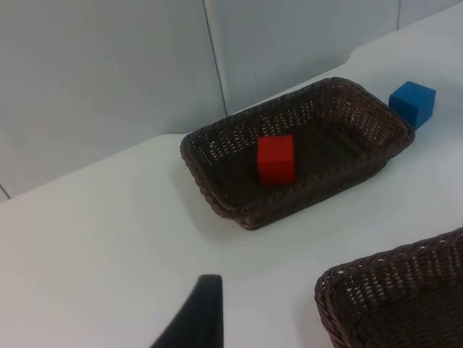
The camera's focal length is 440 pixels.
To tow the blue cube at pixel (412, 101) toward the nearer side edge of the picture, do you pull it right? Yes
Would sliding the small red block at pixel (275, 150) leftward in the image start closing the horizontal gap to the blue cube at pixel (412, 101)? No
